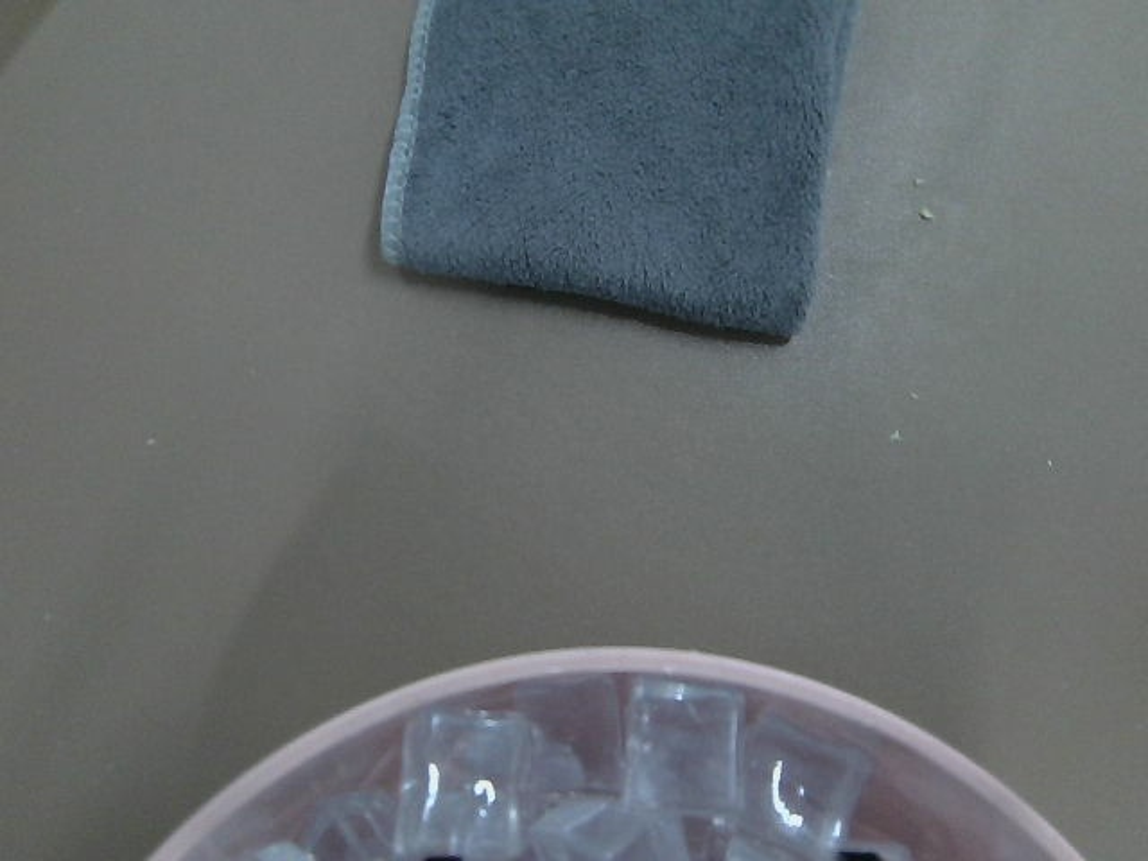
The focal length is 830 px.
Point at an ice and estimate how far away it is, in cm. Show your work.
Pixel: (684, 727)
Edge pixels: (627, 744), (738, 748)
Apparent size = √((738 - 627)² + (748 - 744)²) = 111 px
Actual size ≈ 2.4 cm
Distance = focal length × actual size / apparent size = 830 × 2.4 / 111 = 17.9 cm
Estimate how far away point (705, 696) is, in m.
0.175
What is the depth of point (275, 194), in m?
0.241
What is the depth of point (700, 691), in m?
0.175
